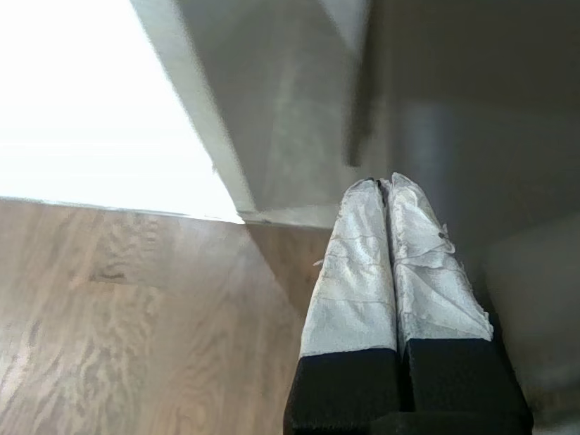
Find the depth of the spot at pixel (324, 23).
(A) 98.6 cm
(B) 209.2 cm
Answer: (A) 98.6 cm
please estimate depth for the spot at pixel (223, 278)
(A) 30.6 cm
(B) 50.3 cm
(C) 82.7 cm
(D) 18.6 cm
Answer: (C) 82.7 cm
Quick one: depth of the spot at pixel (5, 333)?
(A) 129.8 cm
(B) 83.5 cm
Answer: (B) 83.5 cm
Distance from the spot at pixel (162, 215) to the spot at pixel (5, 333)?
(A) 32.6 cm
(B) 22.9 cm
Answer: (A) 32.6 cm
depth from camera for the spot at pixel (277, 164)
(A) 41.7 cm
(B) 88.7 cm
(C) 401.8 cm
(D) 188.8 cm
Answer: (B) 88.7 cm
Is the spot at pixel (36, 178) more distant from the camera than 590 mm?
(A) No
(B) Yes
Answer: (B) Yes
